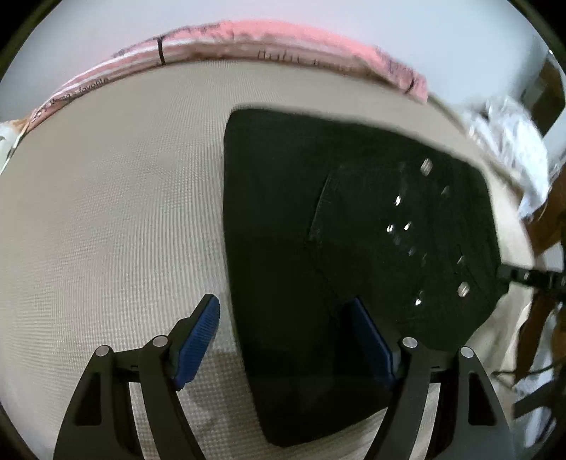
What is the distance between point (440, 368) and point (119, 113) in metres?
0.404

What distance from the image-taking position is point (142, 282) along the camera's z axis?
0.129 m

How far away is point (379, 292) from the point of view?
12.6cm

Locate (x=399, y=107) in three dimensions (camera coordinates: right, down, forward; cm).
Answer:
(24.8, -28.6, 35.9)

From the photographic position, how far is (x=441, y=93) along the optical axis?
1.862 feet

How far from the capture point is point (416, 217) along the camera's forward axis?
15.0 cm

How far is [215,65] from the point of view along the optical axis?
28.7 centimetres

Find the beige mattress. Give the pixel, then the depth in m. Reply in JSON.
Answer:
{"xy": [113, 212], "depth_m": 0.145}

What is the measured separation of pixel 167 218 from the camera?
0.153 m

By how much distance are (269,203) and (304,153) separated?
4.7 centimetres

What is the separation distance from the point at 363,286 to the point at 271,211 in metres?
0.072

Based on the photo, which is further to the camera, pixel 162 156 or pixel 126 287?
pixel 162 156

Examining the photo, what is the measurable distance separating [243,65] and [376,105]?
25.9cm

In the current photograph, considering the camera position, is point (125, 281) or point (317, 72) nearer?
point (125, 281)

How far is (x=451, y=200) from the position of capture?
16.2cm

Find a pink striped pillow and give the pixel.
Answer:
[265,35]

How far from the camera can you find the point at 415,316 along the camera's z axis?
125mm

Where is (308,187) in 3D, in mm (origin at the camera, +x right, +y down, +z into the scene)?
(16, -34, 138)

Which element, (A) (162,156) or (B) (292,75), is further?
(B) (292,75)
